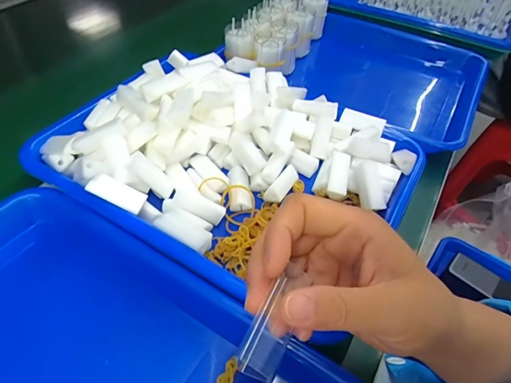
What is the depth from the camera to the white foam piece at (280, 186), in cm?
35.1
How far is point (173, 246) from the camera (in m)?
0.328
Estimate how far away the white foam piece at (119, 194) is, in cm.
30.6
